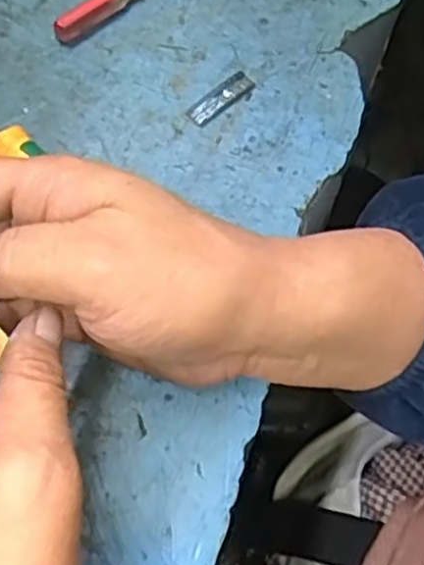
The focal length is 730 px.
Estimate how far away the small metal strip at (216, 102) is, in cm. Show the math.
Endpoints: (190, 121), (249, 78)
Real size ≈ 3.8 cm
Size in the image = √((249 − 190)² + (121 − 78)²) = 73 px
Depth = focal length × real size ÷ size in the image = 730 × 3.8 ÷ 73 = 38.0 cm
